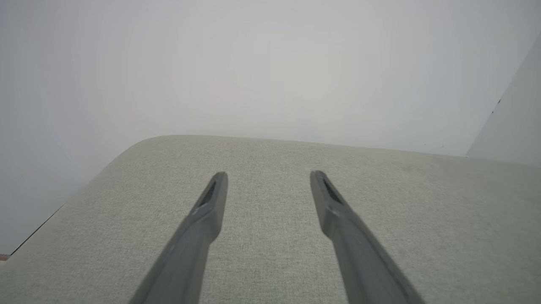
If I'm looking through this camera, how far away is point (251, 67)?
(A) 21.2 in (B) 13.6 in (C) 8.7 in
A
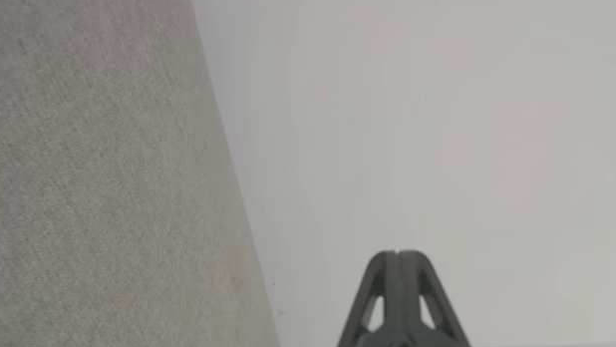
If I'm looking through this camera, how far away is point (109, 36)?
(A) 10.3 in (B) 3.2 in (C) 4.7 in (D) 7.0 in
A
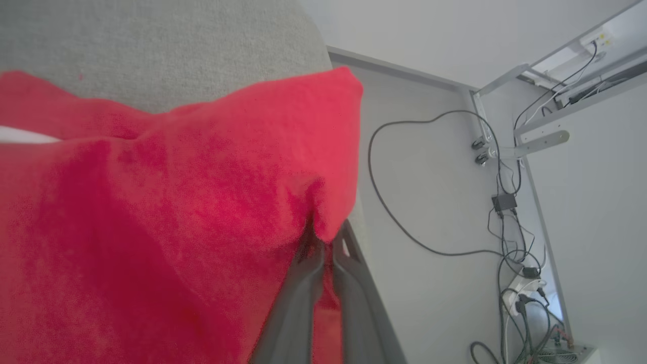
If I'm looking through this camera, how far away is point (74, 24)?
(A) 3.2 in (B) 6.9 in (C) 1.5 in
B
